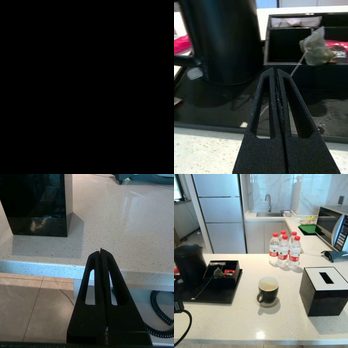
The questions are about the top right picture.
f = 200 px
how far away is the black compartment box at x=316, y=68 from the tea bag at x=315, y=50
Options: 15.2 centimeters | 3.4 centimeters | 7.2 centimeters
3.4 centimeters
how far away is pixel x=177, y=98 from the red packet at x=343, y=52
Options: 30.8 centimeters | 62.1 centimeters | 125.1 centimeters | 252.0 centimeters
30.8 centimeters
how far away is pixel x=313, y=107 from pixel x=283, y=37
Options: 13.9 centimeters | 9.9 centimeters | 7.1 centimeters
13.9 centimeters
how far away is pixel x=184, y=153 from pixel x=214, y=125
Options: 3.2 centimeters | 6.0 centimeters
6.0 centimeters
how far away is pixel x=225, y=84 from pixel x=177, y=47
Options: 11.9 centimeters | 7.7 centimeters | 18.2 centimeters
18.2 centimeters
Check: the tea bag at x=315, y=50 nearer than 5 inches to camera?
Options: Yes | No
No
